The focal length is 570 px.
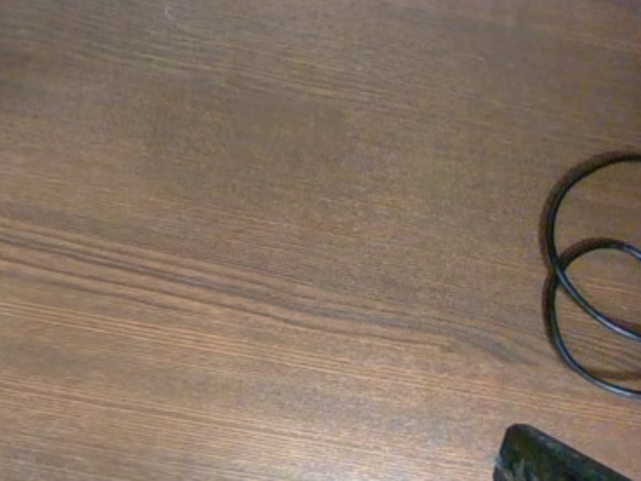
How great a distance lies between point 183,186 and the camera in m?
0.391

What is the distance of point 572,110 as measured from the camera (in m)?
0.496

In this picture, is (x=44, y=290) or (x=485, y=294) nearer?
(x=44, y=290)

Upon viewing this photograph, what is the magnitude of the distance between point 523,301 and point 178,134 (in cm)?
27.9

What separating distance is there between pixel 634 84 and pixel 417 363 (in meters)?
0.314

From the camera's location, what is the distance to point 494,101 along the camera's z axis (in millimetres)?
479

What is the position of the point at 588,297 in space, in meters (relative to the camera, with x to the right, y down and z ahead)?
(0.194, 0.043, 0.453)

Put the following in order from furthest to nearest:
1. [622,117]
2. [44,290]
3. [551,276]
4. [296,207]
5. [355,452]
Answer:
[622,117] > [551,276] > [296,207] > [355,452] > [44,290]

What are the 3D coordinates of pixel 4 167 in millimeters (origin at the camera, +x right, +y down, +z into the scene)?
(-217, -51, 359)

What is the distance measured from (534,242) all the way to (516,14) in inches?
7.89

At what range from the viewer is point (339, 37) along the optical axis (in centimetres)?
45.7

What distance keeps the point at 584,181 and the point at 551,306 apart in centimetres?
11.0

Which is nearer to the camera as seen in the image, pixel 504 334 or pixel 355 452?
pixel 355 452

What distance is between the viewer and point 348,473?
1.220 ft

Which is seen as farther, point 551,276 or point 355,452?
point 551,276

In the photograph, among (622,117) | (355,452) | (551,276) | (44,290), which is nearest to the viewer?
(44,290)

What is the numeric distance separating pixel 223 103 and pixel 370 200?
0.430 ft

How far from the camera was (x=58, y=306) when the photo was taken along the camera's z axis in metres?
0.346

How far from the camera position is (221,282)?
1.249ft

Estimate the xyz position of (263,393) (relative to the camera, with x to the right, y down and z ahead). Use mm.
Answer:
(-39, 101, 370)

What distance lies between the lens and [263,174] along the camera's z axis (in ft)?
1.342

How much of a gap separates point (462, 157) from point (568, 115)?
0.345 ft

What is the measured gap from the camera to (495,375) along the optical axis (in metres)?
0.417
